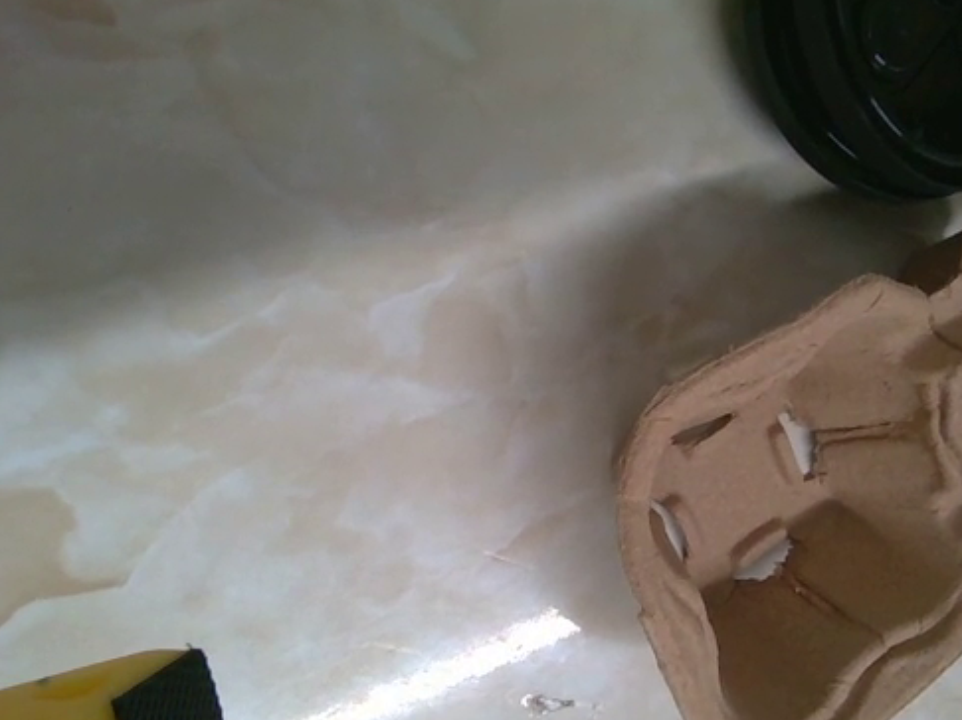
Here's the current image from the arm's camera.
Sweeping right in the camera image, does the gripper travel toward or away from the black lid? toward
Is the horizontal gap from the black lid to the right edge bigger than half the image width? no
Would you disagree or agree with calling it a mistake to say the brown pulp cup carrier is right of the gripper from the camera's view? disagree
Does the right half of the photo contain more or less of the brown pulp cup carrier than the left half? more
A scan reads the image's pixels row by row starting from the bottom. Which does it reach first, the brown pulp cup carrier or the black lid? the brown pulp cup carrier
